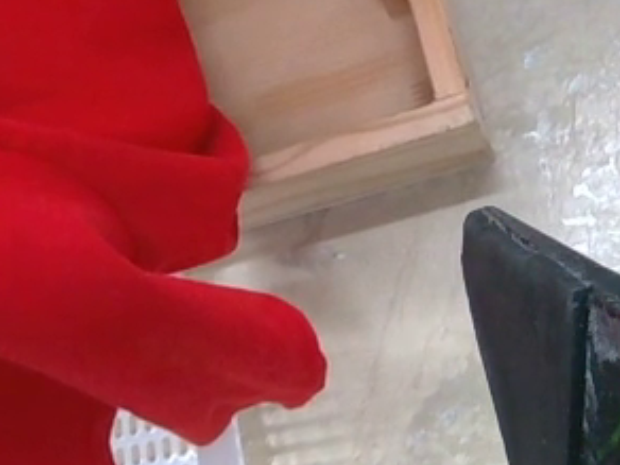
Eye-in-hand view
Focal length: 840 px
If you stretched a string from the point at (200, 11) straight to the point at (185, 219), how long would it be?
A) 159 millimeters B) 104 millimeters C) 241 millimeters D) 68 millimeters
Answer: C
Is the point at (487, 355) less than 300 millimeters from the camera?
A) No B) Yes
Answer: B
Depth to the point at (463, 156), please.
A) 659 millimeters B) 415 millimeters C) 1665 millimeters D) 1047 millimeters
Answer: B
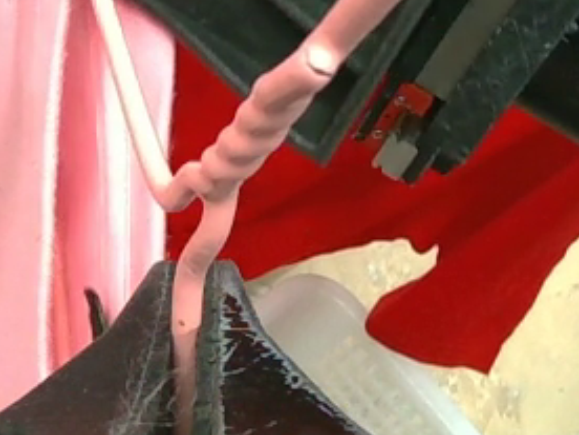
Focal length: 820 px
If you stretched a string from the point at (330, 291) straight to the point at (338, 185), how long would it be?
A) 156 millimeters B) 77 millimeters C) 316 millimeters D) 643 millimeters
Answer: B
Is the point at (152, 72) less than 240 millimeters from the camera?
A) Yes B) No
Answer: A
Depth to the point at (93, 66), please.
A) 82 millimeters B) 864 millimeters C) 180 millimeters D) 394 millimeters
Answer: C
